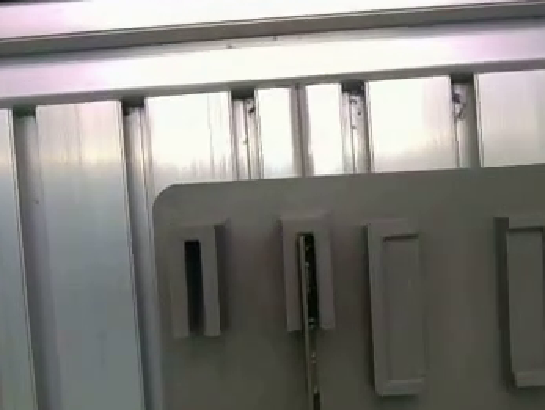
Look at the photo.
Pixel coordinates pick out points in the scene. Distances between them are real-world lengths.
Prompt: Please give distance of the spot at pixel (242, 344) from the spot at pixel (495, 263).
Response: 3.7in

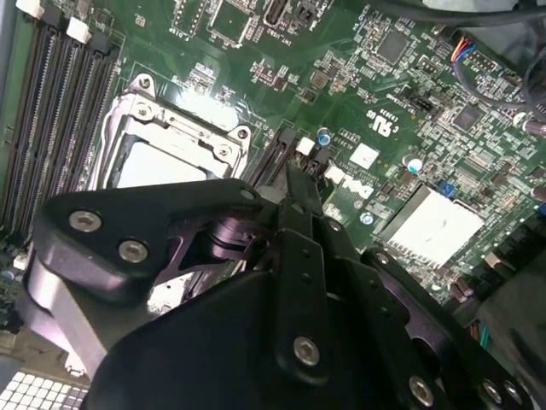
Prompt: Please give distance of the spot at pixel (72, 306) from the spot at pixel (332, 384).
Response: 2.1in

